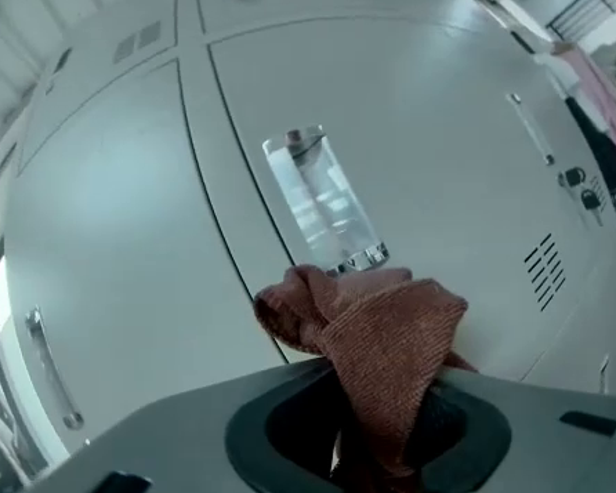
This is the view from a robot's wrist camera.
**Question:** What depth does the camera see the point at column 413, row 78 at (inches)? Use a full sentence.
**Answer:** The camera is separated from the point at column 413, row 78 by 6.0 in.

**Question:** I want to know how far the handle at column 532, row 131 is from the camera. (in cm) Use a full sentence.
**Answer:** Seen from the camera, the handle at column 532, row 131 lies at a depth of 15.0 cm.

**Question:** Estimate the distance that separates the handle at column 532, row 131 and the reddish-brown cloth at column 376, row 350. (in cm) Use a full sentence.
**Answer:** The reddish-brown cloth at column 376, row 350 lies at a distance from the handle at column 532, row 131 of about 32.4 cm.

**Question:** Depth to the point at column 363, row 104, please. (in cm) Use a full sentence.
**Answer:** The depth of the point at column 363, row 104 is 14.6 cm.

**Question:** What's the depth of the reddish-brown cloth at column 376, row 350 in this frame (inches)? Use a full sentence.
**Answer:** Relative to the camera, the reddish-brown cloth at column 376, row 350 sits at a depth of 2.6 in.

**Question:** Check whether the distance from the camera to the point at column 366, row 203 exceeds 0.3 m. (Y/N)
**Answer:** N

